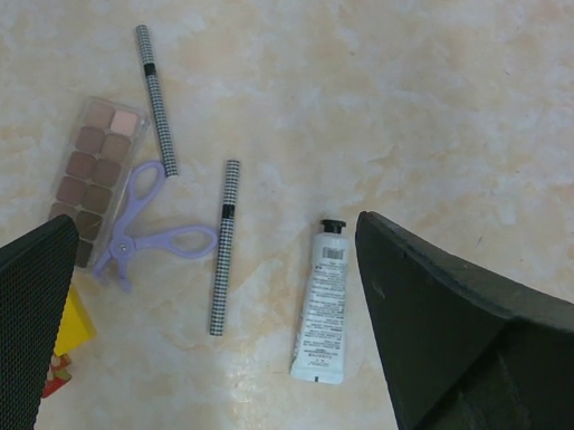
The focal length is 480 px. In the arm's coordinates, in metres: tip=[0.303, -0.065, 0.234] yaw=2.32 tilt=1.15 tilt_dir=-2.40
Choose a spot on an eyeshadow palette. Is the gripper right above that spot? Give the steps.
Eyeshadow palette: at (111, 127)
Where the gripper would land: (213, 269)
Error right in the image ≈ -0.081 m
Error up in the image ≈ 0.108 m
Image right, in the arm's axes = (cos(yaw), sin(yaw)) = (cos(2.32), sin(2.32)) = (-0.681, 0.732)
Image up, in the arm's axes = (-sin(yaw), cos(yaw)) = (-0.732, -0.681)
Move = error right × image right + error up × image up = -0.081 × (-0.681, 0.732) + 0.108 × (-0.732, -0.681) = (-0.024, -0.133) m
Goal = tip + move = (0.303, -0.065) + (-0.024, -0.133) = (0.279, -0.198) m
Length of the move = √((-0.024)² + (-0.133)²) = 0.135 m
Lined up (within 0.02 m)? 0.135 ≥ 0.02, so no
